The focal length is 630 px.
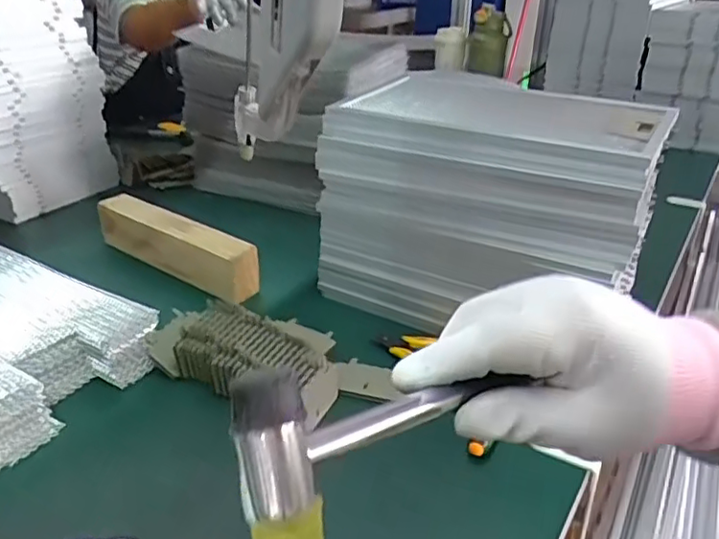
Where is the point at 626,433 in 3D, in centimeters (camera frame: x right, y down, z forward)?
(10.9, 6.7, 25.7)

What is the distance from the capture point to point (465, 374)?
25.6cm

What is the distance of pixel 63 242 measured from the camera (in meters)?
1.003

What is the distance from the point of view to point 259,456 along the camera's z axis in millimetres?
203

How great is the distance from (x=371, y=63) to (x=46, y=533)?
77.8 cm

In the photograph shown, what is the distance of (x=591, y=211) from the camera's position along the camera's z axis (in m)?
0.573

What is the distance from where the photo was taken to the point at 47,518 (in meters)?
0.517

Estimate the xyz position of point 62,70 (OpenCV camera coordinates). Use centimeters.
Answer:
(-46.0, -30.8, 97.0)

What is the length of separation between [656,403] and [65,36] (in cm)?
100.0

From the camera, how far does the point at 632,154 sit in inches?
21.02

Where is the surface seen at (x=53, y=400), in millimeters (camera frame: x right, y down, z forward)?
(-296, 127, 606)

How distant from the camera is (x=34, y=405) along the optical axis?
0.562 metres

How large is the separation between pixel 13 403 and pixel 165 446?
0.137 m

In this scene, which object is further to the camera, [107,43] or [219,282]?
[107,43]

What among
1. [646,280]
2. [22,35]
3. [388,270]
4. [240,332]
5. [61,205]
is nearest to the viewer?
[240,332]

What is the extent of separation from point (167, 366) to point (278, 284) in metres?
0.208

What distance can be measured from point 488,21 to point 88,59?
894mm

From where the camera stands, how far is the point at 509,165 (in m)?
0.583

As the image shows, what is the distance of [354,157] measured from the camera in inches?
26.60

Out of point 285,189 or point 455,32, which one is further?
point 455,32

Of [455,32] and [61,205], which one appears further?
[455,32]

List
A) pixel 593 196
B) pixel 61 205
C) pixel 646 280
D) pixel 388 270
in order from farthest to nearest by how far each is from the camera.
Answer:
pixel 646 280, pixel 61 205, pixel 388 270, pixel 593 196

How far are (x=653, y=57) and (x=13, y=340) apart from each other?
1276 mm
